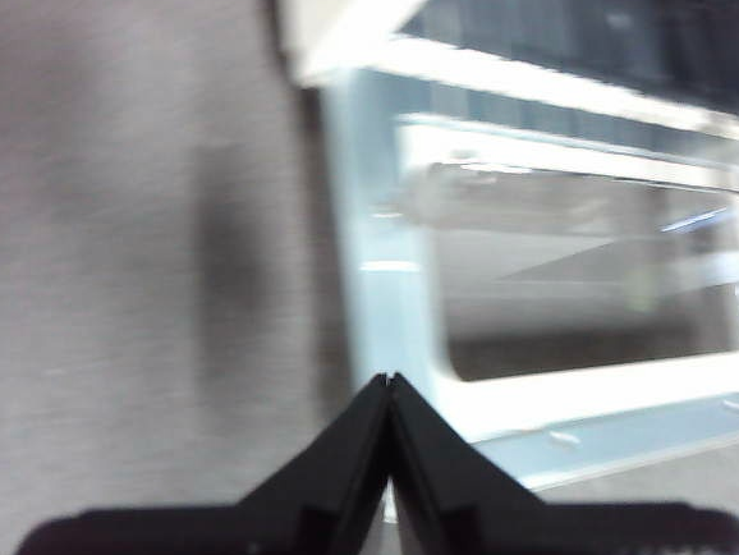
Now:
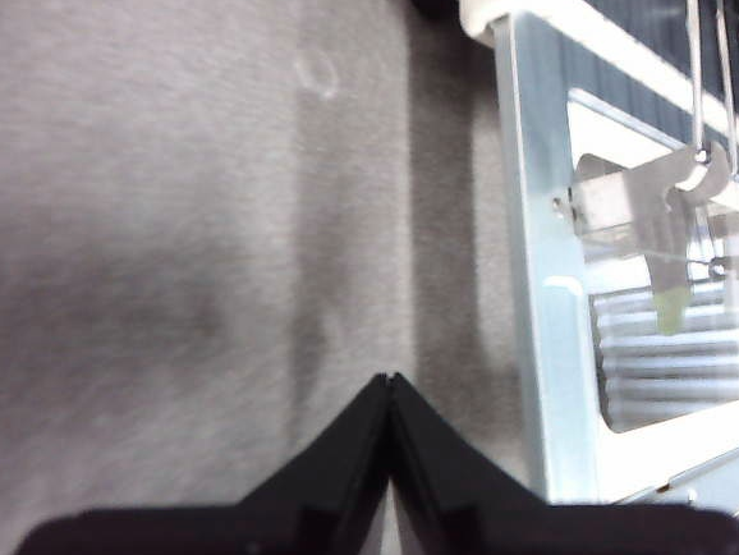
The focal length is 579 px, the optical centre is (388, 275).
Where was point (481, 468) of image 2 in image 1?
on the gripper
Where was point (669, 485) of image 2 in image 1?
[540, 430]
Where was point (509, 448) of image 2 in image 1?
hidden
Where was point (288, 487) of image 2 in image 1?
on the gripper
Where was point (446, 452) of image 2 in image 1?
on the gripper
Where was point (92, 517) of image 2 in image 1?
on the gripper
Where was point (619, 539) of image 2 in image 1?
on the gripper
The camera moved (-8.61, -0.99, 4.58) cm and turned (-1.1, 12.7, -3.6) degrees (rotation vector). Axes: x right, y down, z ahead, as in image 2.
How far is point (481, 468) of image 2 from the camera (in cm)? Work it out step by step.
Match in image 1: it moves with the camera, so can't triangulate
Depth by eye: about 8.8 cm
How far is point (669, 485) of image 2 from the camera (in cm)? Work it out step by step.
Match in image 1: (540, 430)
Lens distortion: small
Corrected for the turn = (540, 430) rotated by (1.1, -12.7, 3.6) degrees = (399, 419)
Shift in x = 399 - 669 = -270 px
Pixels from centre = 399 - 388 = 11 px
Depth = (focal length * move right - pixels from centre * move ahead) / shift = (579 * (-8.61) - 11 * 4.58) / (-270) = (-4985.19 - 50.38) / (-270) = -5035.57 / (-270) = 18.7 cm
